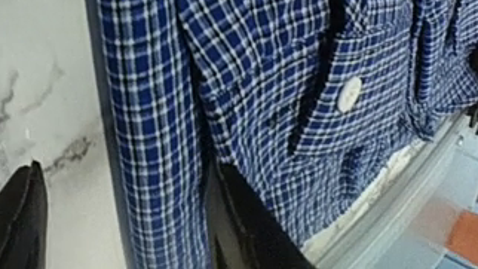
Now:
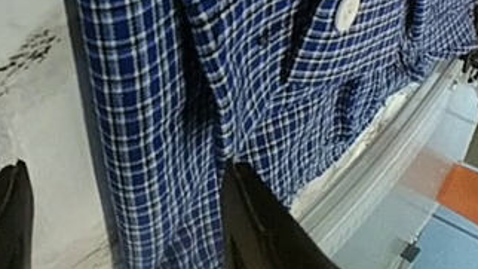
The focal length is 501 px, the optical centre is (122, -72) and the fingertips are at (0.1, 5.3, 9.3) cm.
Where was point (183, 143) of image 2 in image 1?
[199, 211]
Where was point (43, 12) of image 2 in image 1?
[83, 124]
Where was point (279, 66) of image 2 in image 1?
[287, 141]
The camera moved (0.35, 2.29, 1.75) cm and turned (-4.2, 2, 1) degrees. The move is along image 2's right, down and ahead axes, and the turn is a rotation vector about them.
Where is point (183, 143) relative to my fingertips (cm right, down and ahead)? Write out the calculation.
In image 1: (199, 211)
Lens distortion: too large to triangulate
Estimated depth: about 13.6 cm
Right of the camera: about 1.8 cm
Down from the camera: about 6.2 cm
Offset = (right, down, depth) - fingertips = (1.8, 6.2, 13.6) - (0.1, 5.3, 9.3) = (1.7, 0.9, 4.3) cm
Between the fingers? no
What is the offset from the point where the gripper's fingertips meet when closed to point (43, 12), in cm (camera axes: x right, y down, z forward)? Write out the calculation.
In image 1: (83, 124)
Lens distortion: too large to triangulate
Estimated depth: about 10.6 cm
Right of the camera = (x - centre x) * depth / focal length = (43 - 122) * 10.6 / 501 = -1.7 cm
Down from the camera = (y - centre y) * depth / focal length = (12 - (-72)) * 10.6 / 501 = 1.8 cm
Offset = (right, down, depth) - fingertips = (-1.7, 1.8, 10.6) - (0.1, 5.3, 9.3) = (-1.8, -3.5, 1.3) cm
Between the fingers? no
